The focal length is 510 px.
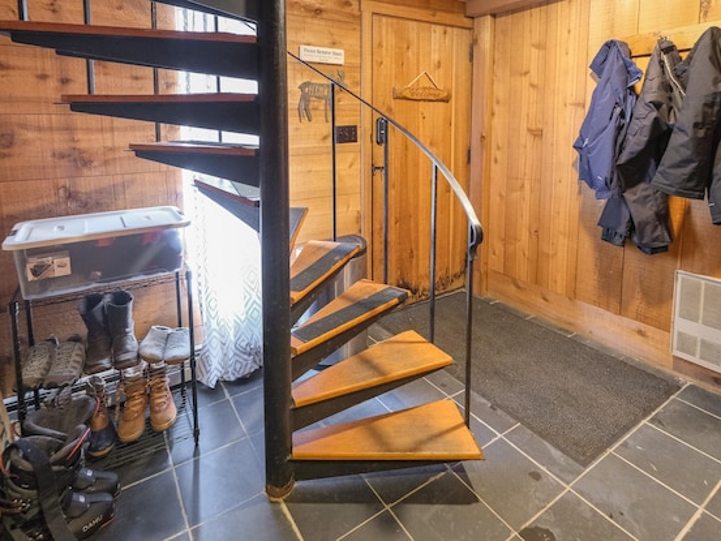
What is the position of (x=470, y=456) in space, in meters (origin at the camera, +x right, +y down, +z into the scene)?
(0.39, 0.67, 1.83)

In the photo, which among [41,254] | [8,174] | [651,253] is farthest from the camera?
[651,253]

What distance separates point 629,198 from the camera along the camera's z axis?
2.60m

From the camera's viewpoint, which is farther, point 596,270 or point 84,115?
point 596,270

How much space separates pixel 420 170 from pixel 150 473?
7.91 feet

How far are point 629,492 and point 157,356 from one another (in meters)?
1.88

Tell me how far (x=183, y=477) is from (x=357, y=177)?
194 cm

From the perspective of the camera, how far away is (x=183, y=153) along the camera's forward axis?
72.3 inches

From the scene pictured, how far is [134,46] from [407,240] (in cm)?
225

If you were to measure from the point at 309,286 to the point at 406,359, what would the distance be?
0.49 meters

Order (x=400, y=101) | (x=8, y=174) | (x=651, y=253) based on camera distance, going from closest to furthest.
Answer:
(x=8, y=174) → (x=651, y=253) → (x=400, y=101)

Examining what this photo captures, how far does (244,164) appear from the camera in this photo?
1746 millimetres

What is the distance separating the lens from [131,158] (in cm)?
239

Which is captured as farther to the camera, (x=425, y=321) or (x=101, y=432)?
(x=425, y=321)

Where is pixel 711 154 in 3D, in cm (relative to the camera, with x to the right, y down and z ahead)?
(156, -52, 224)

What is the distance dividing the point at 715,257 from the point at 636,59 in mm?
1089

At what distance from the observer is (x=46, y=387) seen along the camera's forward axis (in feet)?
6.16

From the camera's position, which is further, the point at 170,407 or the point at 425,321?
the point at 425,321

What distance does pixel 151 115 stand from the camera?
179cm

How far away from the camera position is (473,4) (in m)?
3.37

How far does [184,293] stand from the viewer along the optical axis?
2.66 metres

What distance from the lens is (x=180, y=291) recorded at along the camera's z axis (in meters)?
2.54

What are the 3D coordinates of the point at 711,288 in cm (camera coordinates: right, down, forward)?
(171, 9, 245)
